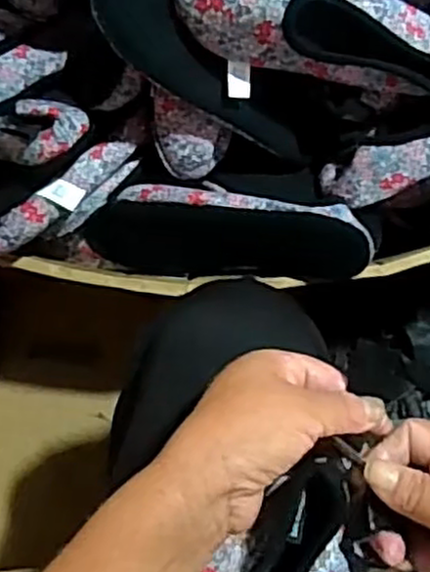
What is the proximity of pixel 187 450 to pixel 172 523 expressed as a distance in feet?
0.105

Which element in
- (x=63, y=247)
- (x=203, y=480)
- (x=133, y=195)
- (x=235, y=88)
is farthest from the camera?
(x=63, y=247)

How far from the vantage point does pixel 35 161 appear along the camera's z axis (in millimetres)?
592

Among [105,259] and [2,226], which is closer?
[2,226]

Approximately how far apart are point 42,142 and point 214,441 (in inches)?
12.84

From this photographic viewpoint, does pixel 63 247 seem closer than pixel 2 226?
No

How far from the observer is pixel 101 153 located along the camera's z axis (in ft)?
2.076

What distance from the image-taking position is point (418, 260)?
0.641m

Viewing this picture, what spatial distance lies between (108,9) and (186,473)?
0.350m

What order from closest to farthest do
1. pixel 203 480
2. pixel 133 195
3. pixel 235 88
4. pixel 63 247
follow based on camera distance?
pixel 203 480, pixel 235 88, pixel 133 195, pixel 63 247

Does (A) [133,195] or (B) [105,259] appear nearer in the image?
(A) [133,195]

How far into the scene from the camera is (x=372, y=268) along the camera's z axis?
2.113 feet

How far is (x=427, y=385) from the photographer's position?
784 mm

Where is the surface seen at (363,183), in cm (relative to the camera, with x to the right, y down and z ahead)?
(13.4, -9.2, 63.6)

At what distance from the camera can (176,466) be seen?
0.356 meters

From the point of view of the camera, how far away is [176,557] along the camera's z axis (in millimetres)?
358

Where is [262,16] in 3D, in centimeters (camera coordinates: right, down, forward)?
(3.5, -20.4, 52.2)

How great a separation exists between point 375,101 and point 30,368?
0.535 meters

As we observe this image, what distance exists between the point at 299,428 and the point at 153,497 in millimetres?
77

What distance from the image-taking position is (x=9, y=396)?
0.914 m

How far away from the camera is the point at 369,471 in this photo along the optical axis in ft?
1.256

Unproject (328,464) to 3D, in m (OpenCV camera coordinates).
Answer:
(0.061, 0.092, 0.391)
